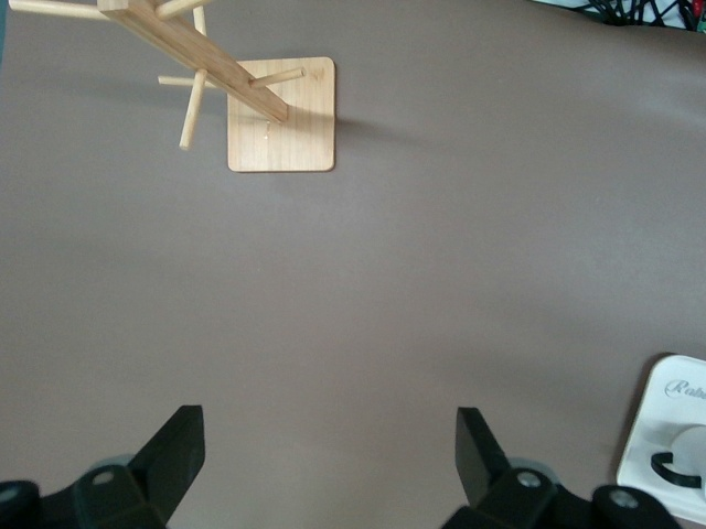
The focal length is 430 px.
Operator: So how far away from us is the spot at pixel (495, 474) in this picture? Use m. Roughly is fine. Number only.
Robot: 0.11
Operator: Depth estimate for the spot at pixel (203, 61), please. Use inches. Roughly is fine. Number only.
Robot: 16
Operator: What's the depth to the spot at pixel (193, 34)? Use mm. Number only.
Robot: 367
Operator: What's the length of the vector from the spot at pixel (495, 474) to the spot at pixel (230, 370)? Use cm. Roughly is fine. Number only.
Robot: 62
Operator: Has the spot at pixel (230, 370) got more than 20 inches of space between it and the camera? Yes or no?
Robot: Yes.
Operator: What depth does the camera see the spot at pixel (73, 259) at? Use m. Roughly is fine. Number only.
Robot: 0.69
